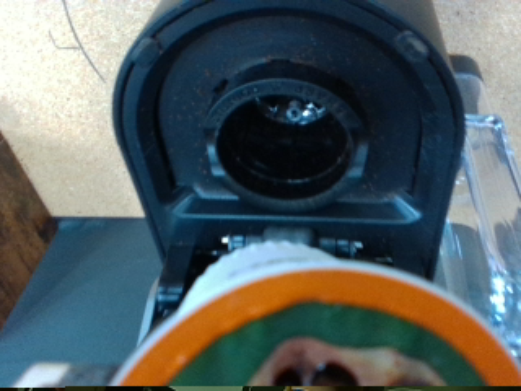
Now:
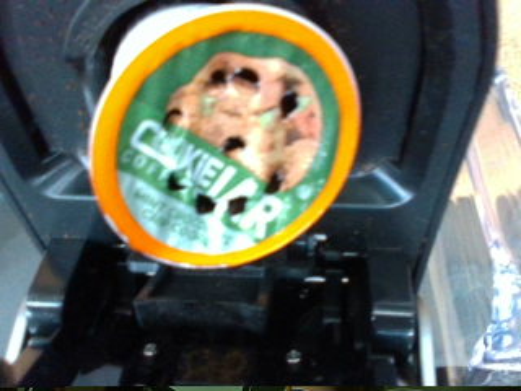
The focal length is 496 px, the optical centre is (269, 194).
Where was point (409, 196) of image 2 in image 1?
[419, 215]
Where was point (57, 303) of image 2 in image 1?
[178, 288]
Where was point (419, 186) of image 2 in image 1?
[425, 209]
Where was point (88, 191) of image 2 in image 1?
[199, 211]
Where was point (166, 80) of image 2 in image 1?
moved
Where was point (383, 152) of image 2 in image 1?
[400, 184]
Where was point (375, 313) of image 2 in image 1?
hidden
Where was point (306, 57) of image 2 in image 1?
moved
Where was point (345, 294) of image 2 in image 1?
hidden
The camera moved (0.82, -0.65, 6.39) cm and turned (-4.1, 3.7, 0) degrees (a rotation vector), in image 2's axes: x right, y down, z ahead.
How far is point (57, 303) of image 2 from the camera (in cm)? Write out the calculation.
Same point in image 1: (178, 288)
Lens distortion: small
Corrected for the turn = (178, 288) rotated by (4.1, -3.7, 0) degrees = (146, 253)
Shift in x = 146 - 57 = 89 px
Pixels from centre = 146 - 269 = -123 px
Depth = (focal length × move right - pixels from centre × move ahead) / shift = (496 × 0.82 - (-123) × 6.39) / 89 = (406.72 - (-785.97)) / 89 = 1192.69 / 89 = 13.4 cm
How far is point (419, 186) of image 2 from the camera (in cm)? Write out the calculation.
Same point in image 1: (425, 209)
Lens distortion: small
Corrected for the turn = (425, 209) rotated by (4.1, -3.7, 0) degrees = (390, 174)
Shift in x = 390 - 419 = -29 px
Pixels from centre = 390 - 269 = 121 px
Depth = (focal length × move right - pixels from centre × move ahead) / shift = (496 × 0.82 - 121 × 6.39) / (-29) = (406.72 - 773.19) / (-29) = -366.47 / (-29) = 12.6 cm
